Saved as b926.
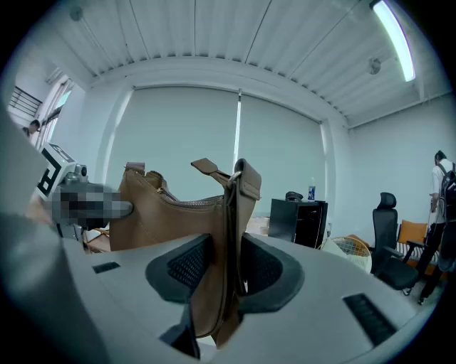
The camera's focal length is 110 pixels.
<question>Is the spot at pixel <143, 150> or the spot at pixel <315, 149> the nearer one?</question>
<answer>Of the spot at pixel <315, 149> and the spot at pixel <143, 150>, the one nearer the lens is the spot at pixel <143, 150>.</answer>
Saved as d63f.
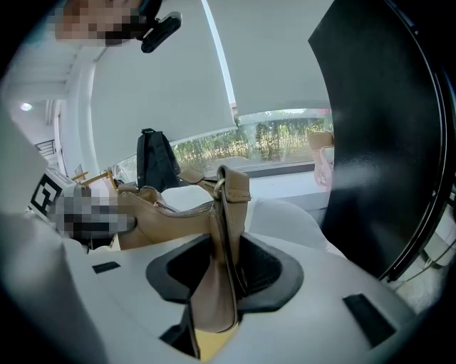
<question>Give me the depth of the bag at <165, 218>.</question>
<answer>The depth of the bag at <165, 218> is 0.14 m.</answer>
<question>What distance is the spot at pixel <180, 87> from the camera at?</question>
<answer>The spot at pixel <180, 87> lies at roughly 0.55 m from the camera.</answer>
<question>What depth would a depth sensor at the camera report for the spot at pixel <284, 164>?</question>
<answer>The depth of the spot at pixel <284, 164> is 0.70 m.</answer>
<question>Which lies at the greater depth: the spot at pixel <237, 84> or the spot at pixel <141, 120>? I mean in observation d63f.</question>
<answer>Given the spot at pixel <237, 84> and the spot at pixel <141, 120>, the farther one from the lens is the spot at pixel <141, 120>.</answer>
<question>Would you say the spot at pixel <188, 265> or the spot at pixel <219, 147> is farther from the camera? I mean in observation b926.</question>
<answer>Of the spot at pixel <188, 265> and the spot at pixel <219, 147>, the one farther from the camera is the spot at pixel <219, 147>.</answer>
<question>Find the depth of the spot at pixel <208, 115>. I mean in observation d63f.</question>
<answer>Measured from the camera, the spot at pixel <208, 115> is 0.61 m away.</answer>
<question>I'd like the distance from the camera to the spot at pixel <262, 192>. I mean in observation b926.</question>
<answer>The picture puts the spot at pixel <262, 192> at a depth of 1.36 m.</answer>
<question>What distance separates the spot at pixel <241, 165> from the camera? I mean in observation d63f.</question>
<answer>Seen from the camera, the spot at pixel <241, 165> lies at a depth of 0.80 m.</answer>
